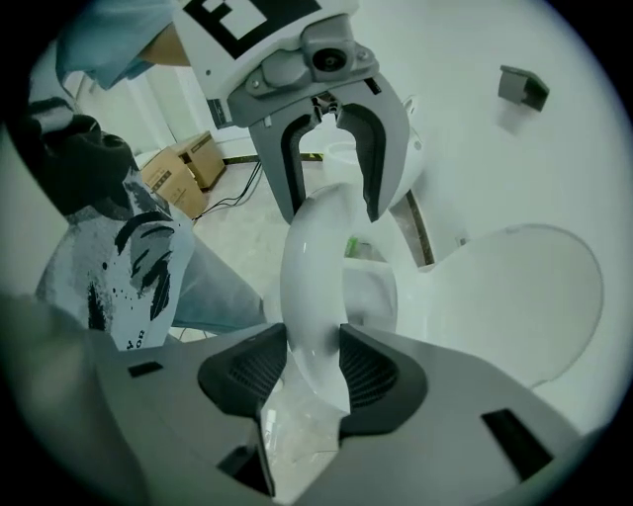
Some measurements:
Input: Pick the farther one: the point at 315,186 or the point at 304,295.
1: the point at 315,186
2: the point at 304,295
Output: 1: the point at 315,186
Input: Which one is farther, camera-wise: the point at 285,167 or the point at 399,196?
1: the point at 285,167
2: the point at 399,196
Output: 2: the point at 399,196
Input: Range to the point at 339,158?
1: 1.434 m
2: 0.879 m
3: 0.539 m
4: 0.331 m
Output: 2: 0.879 m
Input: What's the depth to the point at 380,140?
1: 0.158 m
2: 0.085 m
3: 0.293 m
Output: 2: 0.085 m
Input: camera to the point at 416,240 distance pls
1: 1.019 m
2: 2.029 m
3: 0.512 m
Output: 1: 1.019 m
